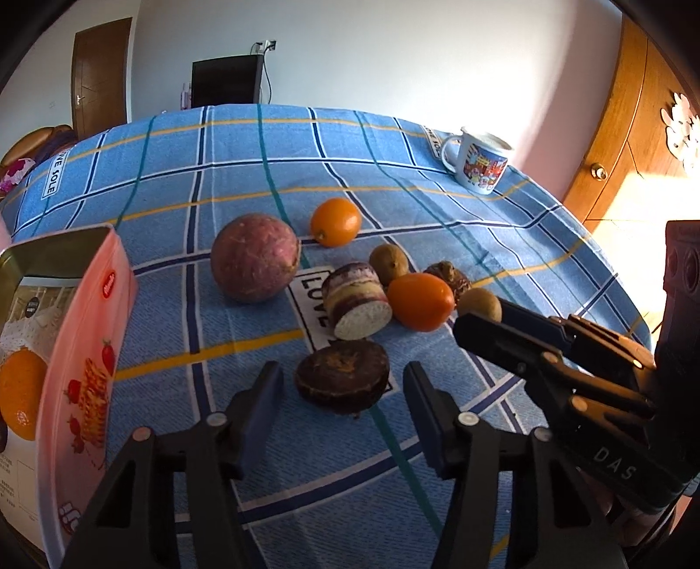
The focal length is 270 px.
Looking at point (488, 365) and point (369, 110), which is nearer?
point (488, 365)

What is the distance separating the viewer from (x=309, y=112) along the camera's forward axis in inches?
12.56

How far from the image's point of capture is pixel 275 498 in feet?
0.276

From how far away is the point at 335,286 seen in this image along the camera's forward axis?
13.6cm

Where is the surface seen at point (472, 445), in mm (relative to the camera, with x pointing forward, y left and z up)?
(62, -37, -42)

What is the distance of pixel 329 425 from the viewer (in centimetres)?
11.2

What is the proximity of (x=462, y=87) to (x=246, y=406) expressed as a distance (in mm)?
1257

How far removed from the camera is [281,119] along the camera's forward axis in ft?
0.993

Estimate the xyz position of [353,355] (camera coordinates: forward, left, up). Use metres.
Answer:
(0.114, -0.005, -0.024)

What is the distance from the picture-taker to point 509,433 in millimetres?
68

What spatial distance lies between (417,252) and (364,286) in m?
0.101

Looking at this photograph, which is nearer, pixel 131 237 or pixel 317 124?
pixel 131 237

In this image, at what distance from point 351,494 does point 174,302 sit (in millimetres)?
139

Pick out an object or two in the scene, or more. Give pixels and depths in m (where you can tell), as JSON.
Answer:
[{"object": "dark halved fruit", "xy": [341, 382], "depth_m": 0.101}, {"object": "tin", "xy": [94, 333]}, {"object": "cabinet", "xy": [629, 131]}, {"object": "oranges", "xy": [336, 221], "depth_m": 0.183}]

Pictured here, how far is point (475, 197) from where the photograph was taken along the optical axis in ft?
1.202

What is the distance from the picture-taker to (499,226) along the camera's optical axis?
0.995 ft

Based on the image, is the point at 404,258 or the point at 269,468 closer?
the point at 269,468

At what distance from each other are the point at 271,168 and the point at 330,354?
0.248 metres
